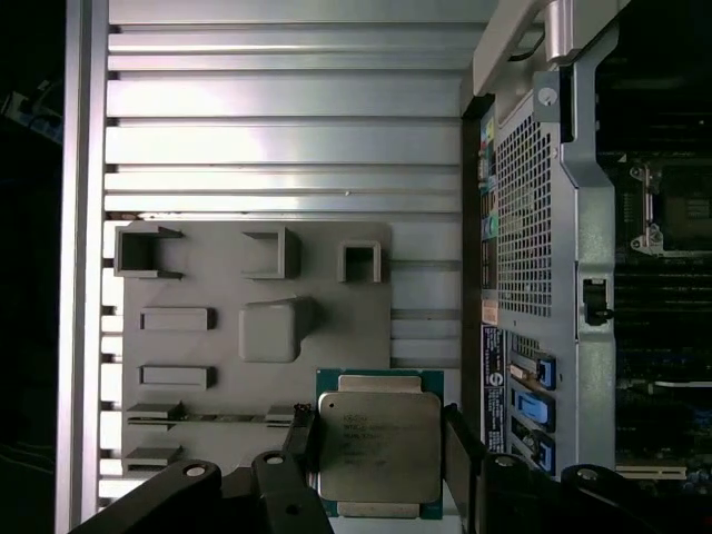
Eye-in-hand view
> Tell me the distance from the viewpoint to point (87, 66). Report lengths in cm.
37.4
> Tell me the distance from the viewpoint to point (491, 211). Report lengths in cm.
31.6
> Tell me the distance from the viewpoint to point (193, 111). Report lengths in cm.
36.8
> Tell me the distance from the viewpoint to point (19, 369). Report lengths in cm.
120.8
